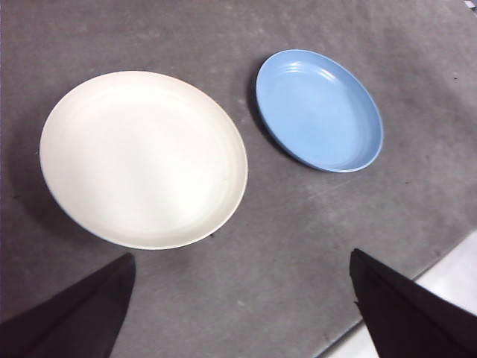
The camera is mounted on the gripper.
From the image, the width of the white plate at column 143, row 156 is estimated at two hundred one millimetres.
Between the blue plate at column 318, row 111 and the white plate at column 143, row 156, the one lying at greater depth is the blue plate.
As the crow flies, the blue plate at column 318, row 111 to the white plate at column 143, row 156 is two hundred sixty-one millimetres.
